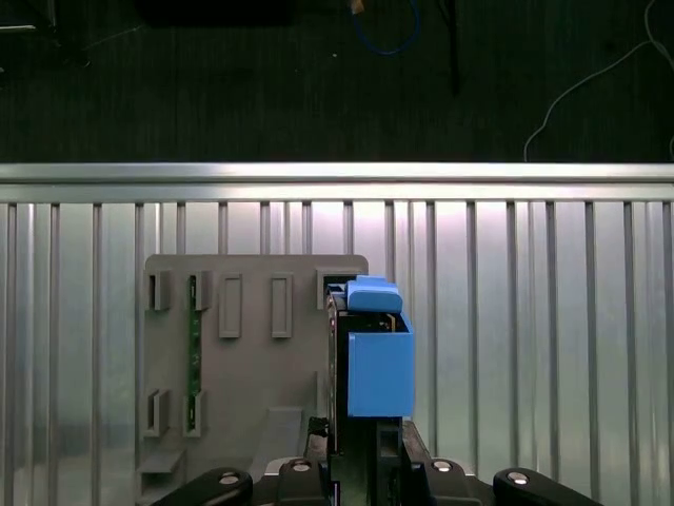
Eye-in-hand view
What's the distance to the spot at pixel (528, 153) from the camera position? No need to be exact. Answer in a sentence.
The depth of the spot at pixel (528, 153) is 123 cm.

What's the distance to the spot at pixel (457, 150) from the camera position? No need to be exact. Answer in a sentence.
The depth of the spot at pixel (457, 150) is 122 cm.

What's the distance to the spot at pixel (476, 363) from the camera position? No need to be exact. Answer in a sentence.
The depth of the spot at pixel (476, 363) is 40 cm.

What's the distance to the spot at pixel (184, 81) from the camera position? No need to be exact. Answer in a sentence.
The depth of the spot at pixel (184, 81) is 120 cm.

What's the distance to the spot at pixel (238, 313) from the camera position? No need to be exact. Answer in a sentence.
The depth of the spot at pixel (238, 313) is 38 cm.

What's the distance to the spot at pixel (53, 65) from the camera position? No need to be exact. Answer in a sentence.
The depth of the spot at pixel (53, 65) is 119 cm.

